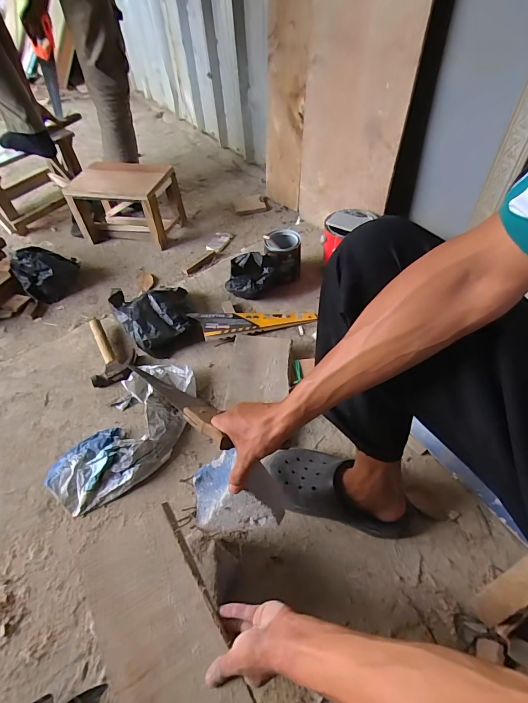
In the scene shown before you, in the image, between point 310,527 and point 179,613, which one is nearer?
point 179,613

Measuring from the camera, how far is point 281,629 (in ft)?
1.314

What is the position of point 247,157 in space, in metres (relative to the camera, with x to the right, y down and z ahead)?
(-0.079, -0.924, 1.722)

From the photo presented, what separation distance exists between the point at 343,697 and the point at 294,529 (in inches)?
13.94

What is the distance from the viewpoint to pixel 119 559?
51.9cm

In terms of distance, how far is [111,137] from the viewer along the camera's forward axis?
4.297 ft

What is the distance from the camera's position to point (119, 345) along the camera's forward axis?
979 millimetres

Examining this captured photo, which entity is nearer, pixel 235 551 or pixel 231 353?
pixel 235 551

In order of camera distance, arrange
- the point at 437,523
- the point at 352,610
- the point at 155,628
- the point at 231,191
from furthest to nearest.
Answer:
the point at 231,191 > the point at 437,523 > the point at 352,610 > the point at 155,628

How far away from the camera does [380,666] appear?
31.3 cm

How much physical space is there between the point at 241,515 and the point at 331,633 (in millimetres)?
187

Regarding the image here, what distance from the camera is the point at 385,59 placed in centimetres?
83.5

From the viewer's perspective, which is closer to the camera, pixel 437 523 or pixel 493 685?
pixel 493 685

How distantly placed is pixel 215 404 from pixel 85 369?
367mm

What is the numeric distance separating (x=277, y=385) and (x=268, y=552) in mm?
338

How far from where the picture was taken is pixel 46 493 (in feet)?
2.456

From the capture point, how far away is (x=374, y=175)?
42.78 inches

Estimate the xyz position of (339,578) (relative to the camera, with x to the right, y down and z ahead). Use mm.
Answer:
(128, 386, 617)

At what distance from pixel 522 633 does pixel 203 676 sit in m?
0.470

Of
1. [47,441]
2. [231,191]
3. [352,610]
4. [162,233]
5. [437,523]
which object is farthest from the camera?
[231,191]

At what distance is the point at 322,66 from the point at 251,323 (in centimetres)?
71.5

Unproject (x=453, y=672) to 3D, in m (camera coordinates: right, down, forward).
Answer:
(0.145, 0.246, 0.277)

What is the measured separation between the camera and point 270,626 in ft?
1.348
